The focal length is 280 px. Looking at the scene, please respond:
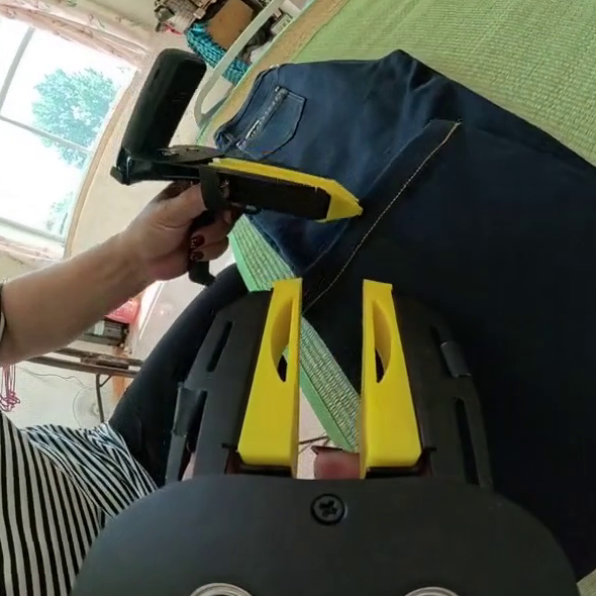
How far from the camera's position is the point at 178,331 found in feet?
1.254

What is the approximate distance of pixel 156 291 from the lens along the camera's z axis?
264.6cm

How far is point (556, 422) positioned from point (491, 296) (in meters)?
0.096

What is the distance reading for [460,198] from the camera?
0.191 metres

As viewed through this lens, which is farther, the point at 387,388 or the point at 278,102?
the point at 278,102

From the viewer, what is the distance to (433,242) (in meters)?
0.200

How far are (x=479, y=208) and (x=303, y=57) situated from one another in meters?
0.566

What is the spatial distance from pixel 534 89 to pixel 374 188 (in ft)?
0.625

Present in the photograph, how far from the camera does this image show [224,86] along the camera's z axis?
2262 mm

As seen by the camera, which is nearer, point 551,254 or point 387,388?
point 387,388

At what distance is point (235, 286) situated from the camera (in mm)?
378

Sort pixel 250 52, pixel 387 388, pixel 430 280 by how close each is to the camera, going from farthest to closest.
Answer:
pixel 250 52 → pixel 430 280 → pixel 387 388

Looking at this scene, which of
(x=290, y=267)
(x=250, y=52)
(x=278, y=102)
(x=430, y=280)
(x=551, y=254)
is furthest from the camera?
(x=250, y=52)

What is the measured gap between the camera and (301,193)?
0.193 meters

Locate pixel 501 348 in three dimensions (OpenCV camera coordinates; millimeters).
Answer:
(132, 34, 153)

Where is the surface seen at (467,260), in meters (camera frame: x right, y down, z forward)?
(0.122, -0.027, 0.181)

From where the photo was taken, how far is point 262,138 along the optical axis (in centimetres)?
43.3

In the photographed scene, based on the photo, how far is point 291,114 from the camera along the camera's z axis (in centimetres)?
39.0

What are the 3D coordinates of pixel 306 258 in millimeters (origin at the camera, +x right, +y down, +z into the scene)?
(8, -40, 285)

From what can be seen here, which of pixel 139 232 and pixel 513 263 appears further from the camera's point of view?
pixel 139 232

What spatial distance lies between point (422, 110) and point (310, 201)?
16.4 cm

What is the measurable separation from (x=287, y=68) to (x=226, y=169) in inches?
15.37

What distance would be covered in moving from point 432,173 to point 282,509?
0.250 m
